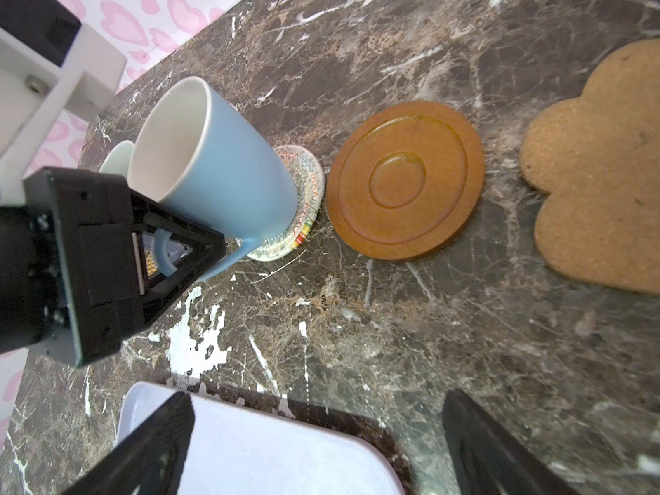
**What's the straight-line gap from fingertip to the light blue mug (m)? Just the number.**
0.124

